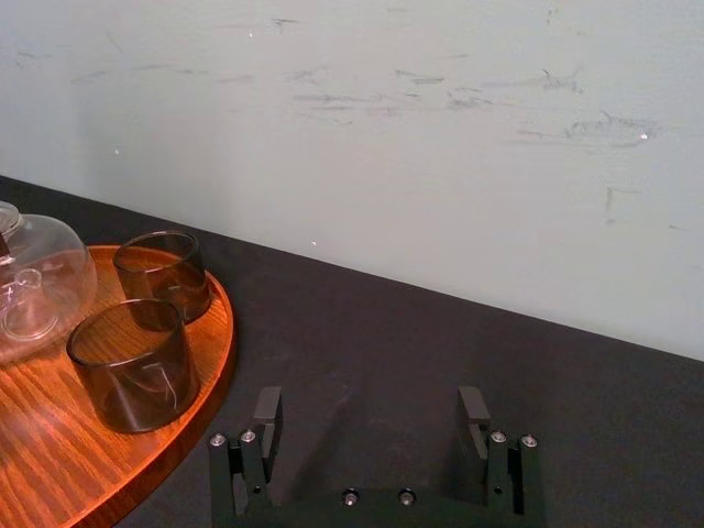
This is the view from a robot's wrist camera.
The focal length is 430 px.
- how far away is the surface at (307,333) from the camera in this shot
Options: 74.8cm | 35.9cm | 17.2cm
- 35.9cm
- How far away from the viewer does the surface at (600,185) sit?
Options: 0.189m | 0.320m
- 0.320m
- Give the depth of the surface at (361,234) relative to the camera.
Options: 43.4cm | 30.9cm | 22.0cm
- 43.4cm
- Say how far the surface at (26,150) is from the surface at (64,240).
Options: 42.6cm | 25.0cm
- 42.6cm
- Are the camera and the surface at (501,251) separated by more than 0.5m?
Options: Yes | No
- No
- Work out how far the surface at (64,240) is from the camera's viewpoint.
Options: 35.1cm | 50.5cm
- 35.1cm
